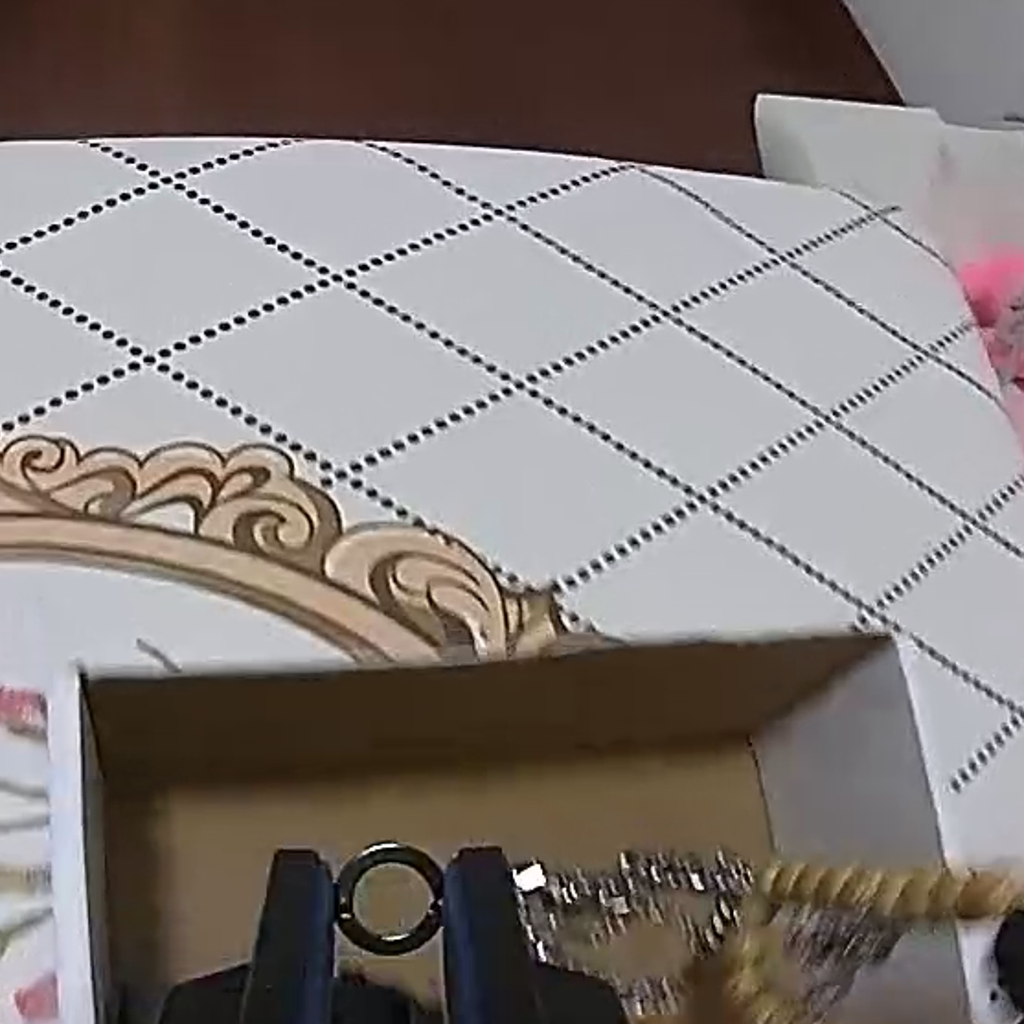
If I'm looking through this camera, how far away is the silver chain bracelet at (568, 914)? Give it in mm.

In camera coordinates, the silver chain bracelet at (568, 914) has a depth of 262 mm.

